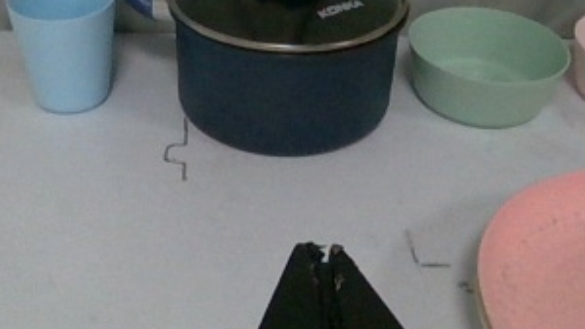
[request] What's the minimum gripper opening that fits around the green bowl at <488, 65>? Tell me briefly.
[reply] Something like 113 millimeters.
